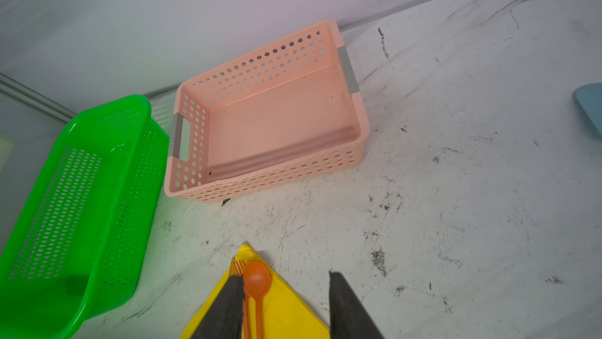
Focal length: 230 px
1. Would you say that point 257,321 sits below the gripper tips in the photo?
Yes.
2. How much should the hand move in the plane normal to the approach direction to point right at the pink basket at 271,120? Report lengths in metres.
In the gripper's frame, pointing the fingers straight at the pink basket at 271,120 calls for a shift of 0.015 m left and 0.050 m down.
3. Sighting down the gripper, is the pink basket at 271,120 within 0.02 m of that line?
no
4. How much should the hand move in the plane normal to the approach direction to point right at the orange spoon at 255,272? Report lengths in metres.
In the gripper's frame, pointing the fingers straight at the orange spoon at 255,272 calls for a shift of 0.033 m left and 0.184 m down.
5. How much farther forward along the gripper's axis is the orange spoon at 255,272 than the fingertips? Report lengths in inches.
Roughly 5.8 in ahead of the tips.
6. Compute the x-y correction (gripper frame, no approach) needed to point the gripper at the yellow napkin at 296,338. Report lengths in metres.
It's 0.019 m right and 0.221 m down in the gripper's frame.
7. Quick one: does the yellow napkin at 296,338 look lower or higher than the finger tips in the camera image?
The yellow napkin at 296,338 is lower in the camera image.
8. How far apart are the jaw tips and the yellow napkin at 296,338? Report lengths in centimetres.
That's about 23.9 cm.
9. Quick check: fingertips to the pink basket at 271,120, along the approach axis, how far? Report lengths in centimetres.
Approx. 33.5 cm.
